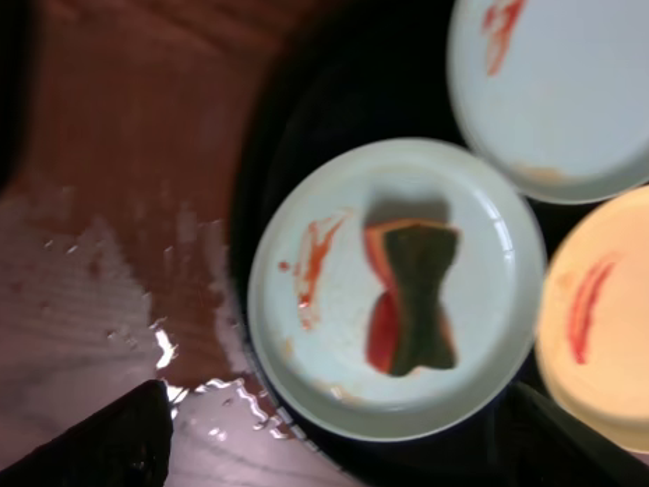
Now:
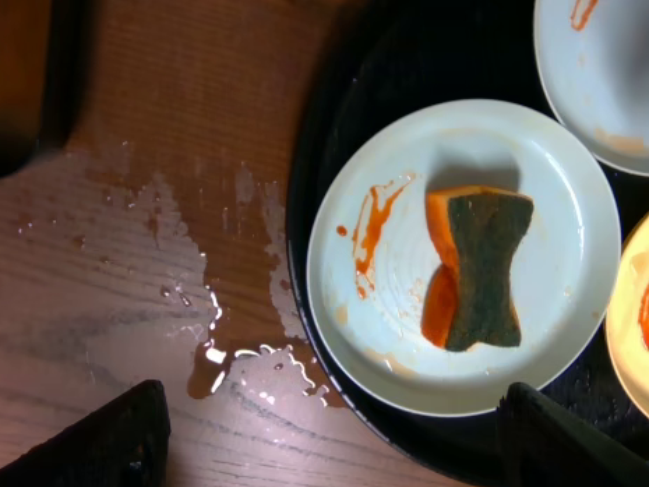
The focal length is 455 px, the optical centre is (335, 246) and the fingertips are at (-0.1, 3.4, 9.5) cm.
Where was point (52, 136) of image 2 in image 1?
out of view
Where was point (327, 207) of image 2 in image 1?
[268, 244]
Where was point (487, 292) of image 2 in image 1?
[423, 318]
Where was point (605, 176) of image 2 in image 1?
[525, 206]
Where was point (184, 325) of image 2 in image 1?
[130, 367]
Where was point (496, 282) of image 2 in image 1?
[429, 309]
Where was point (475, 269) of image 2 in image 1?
[411, 297]
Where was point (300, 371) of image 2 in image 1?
[250, 406]
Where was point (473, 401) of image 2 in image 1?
[420, 423]
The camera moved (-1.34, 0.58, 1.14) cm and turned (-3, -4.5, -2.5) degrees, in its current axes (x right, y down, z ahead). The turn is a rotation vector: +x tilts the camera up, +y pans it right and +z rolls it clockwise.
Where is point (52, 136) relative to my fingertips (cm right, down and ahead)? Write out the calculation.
Match in image 1: out of view, so can't triangulate
Depth by eye ~ 22.5 cm
Right of the camera ~ -14.2 cm
Down from the camera ~ -5.6 cm
From the fingertips = (right, down, depth) - fingertips = (-14.2, -5.6, 22.5) - (-0.1, 3.4, 9.5) = (-14.1, -9.0, 13.0) cm
Between the fingers? no
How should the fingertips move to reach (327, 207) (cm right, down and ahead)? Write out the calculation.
Match in image 1: (268, 244)
Lens distortion: small
With the camera's turn undone = (268, 244) rotated by (3, 4.5, 2.5) degrees = (305, 218)
Shift in x = 305 - 327 = -22 px
Pixels from centre = 305 - 335 = -30 px
Depth = (focal length * move right - pixels from centre * move ahead) / shift = (455 * (-1.34) - (-30) * 1.14) / (-22) = (-609.7 - (-34.2)) / (-22) = -575.5 / (-22) = 26.2 cm
Right of the camera = (x - centre x) * depth / focal length = (327 - 335) * 26.2 / 455 = -0.5 cm
Down from the camera = (y - centre y) * depth / focal length = (207 - 246) * 26.2 / 455 = -2.2 cm
From the fingertips = (right, down, depth) - fingertips = (-0.5, -2.2, 26.2) - (-0.1, 3.4, 9.5) = (-0.4, -5.6, 16.7) cm
Between the fingers? no
